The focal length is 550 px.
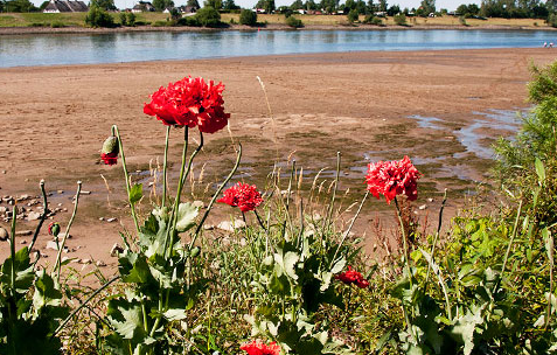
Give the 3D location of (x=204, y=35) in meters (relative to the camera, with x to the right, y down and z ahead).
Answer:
(-9.92, -19.12, 72.11)

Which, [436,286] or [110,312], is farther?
[436,286]

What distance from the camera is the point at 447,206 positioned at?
8.13m

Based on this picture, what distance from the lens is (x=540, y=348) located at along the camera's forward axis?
84.5 inches

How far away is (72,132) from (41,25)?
71.9m

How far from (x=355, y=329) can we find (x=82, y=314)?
5.78 ft

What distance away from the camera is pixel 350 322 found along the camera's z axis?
3572 millimetres

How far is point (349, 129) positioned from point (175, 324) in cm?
1064

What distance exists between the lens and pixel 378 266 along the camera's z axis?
4016 millimetres

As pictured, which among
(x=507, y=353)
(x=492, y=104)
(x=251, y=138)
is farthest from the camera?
(x=492, y=104)

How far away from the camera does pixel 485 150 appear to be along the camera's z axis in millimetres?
11787

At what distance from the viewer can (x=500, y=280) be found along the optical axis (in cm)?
216

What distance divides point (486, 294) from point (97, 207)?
6.56m

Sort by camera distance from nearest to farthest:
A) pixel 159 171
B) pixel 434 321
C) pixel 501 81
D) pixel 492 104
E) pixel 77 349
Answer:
pixel 434 321 < pixel 77 349 < pixel 159 171 < pixel 492 104 < pixel 501 81

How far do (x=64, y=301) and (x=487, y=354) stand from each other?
5.51 feet

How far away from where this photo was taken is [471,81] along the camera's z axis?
23.8m

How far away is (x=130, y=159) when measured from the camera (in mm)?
10262

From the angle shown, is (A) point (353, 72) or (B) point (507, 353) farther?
(A) point (353, 72)

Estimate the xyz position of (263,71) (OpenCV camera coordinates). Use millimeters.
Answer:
(-745, -5072, 25971)

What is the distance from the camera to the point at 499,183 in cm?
723

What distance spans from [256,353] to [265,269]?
415mm

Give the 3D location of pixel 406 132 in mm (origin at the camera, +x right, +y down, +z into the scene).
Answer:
(3025, -1081, 13239)

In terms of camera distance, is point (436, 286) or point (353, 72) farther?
point (353, 72)
